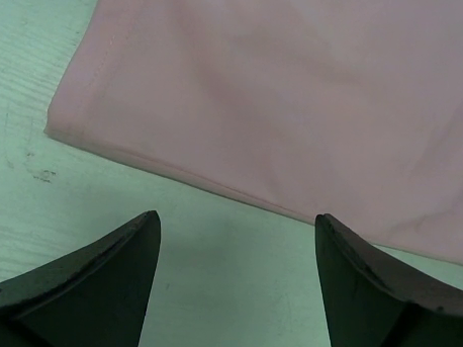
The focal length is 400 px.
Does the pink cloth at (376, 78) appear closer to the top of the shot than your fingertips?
yes
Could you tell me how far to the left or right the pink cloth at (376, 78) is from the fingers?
84 mm right
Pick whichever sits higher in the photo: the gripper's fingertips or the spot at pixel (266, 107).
the spot at pixel (266, 107)
